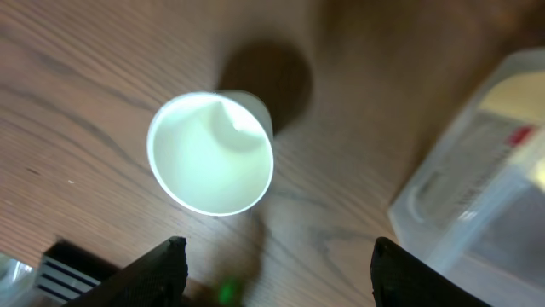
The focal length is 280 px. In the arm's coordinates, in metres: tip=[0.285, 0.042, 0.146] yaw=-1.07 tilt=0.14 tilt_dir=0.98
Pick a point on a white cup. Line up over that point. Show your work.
White cup: pixel (211, 153)
Spot straight below the gripper: (286, 134)
Offset right in the picture ≈ -0.061 m
Offset up in the picture ≈ -0.012 m
Picture right, in the arm's axes = (cos(yaw), sin(yaw)) = (cos(-1.07), sin(-1.07)) = (0.480, -0.877)
Picture up, in the arm's axes = (-sin(yaw), cos(yaw)) = (0.877, 0.480)
Move = offset right × picture right + offset up × picture up = -0.061 × (0.480, -0.877) + (-0.012) × (0.877, 0.480) = (-0.040, 0.048) m
Target = tip + move = (0.285, 0.042) + (-0.040, 0.048) = (0.245, 0.090) m
Length of the move = √((-0.040)² + 0.048²) = 0.062 m
Lined up already (within 0.02 m)? 0.062 ≥ 0.02, so no
